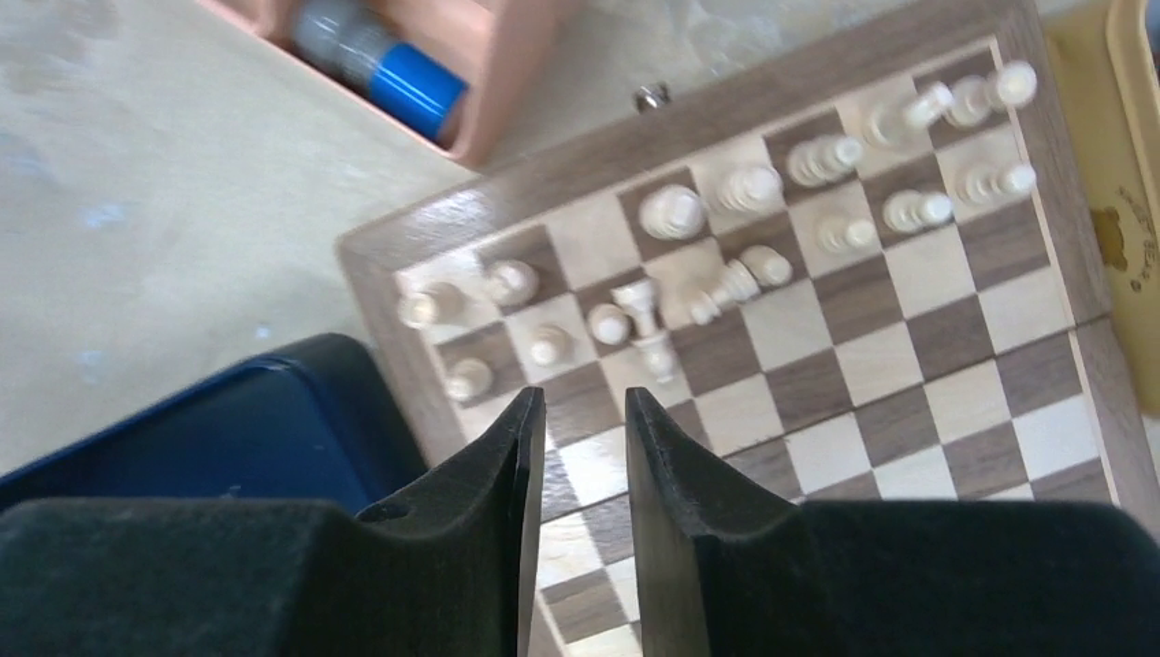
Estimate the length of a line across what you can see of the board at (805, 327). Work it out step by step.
Physical span ~ 28.8 cm
Opposite edges: (414, 430), (1097, 251)
Span in pixels = sqrt((1097 - 414)**2 + (430 - 251)**2) = 706 px
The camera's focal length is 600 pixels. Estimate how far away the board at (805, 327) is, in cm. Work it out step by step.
Distance = focal length * physical span / span in pixels = 600 * 28.8 / 706 = 24.5 cm
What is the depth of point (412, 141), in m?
0.26
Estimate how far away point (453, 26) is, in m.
0.25
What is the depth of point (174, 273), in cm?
26.8
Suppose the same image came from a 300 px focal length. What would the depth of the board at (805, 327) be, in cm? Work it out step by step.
Distance = focal length * physical span / span in pixels = 300 * 28.8 / 706 = 12.2 cm
